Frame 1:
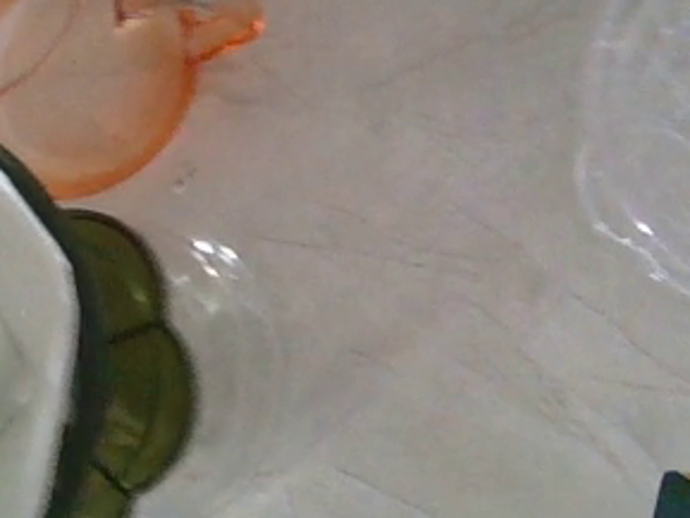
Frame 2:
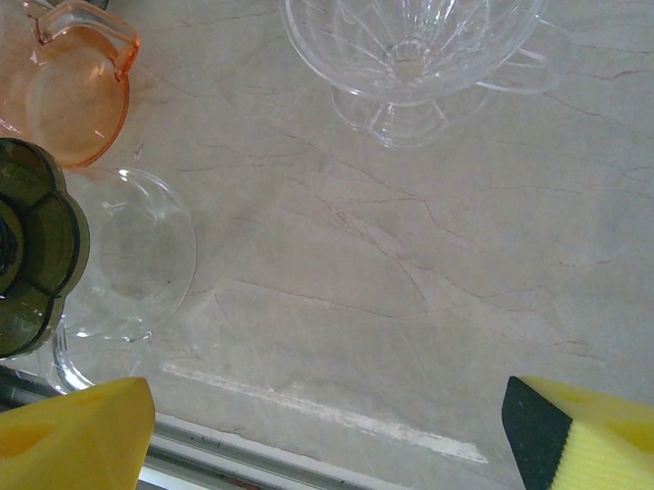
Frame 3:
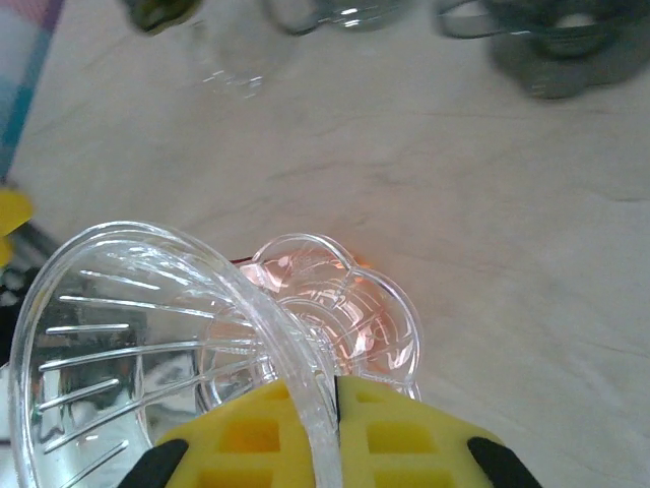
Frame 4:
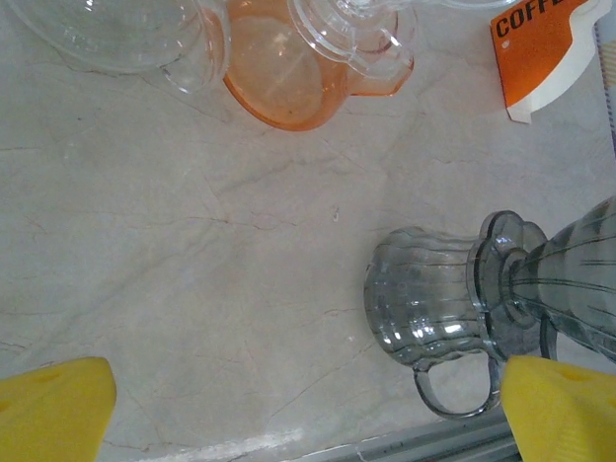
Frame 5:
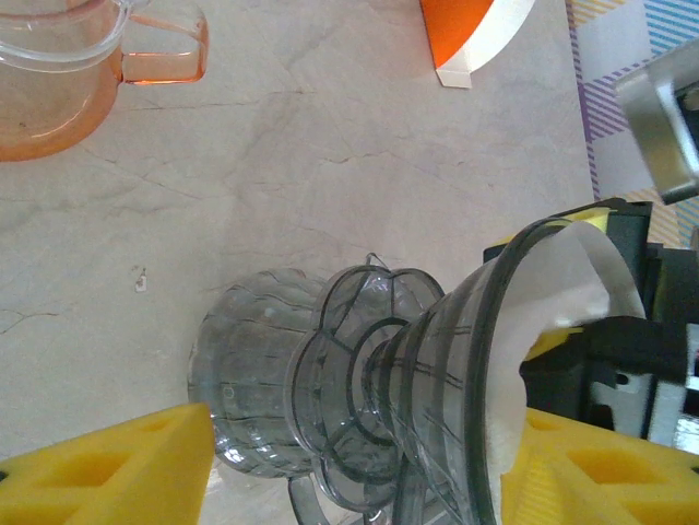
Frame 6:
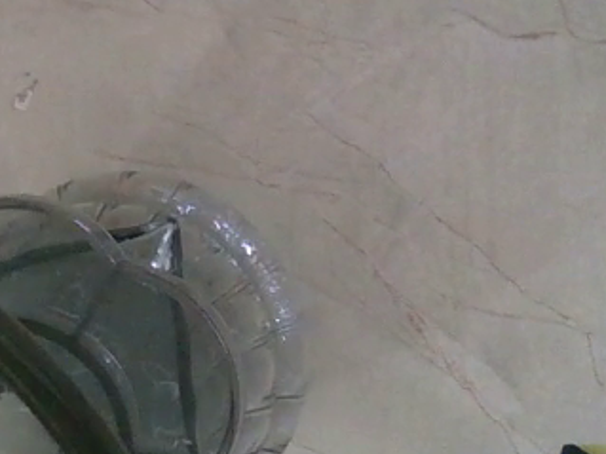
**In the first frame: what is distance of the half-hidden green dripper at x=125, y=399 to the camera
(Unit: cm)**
Somewhere near 22.9 cm.

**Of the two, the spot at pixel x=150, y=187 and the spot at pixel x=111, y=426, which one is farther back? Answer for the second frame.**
The spot at pixel x=150, y=187 is the farther one.

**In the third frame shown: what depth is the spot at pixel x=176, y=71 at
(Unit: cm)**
I'd say 40.6 cm.

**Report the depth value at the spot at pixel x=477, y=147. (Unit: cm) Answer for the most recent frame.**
Depth: 23.3 cm.

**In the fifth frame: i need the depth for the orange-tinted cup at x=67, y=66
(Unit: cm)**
It's roughly 11.9 cm from the lens.

